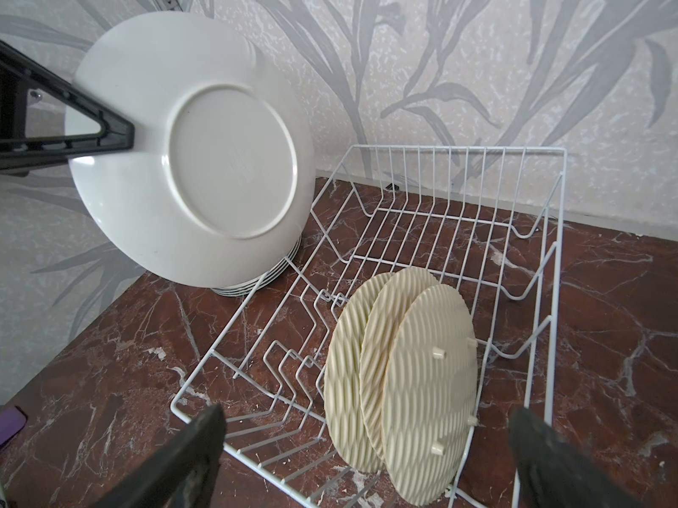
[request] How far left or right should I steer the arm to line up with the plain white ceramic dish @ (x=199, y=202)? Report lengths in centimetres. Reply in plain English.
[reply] Measured sideways from the fingers, the position of the plain white ceramic dish @ (x=199, y=202) is 12.2 cm to the left.
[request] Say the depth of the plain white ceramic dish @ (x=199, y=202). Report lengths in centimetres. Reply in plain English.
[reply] Looking through the camera, the plain white ceramic dish @ (x=199, y=202) is about 20.9 cm away.
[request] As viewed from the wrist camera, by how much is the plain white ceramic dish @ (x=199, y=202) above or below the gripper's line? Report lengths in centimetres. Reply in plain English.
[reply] The gripper's vertical error to the plain white ceramic dish @ (x=199, y=202), expressed in its own frame, is 2.7 cm up.
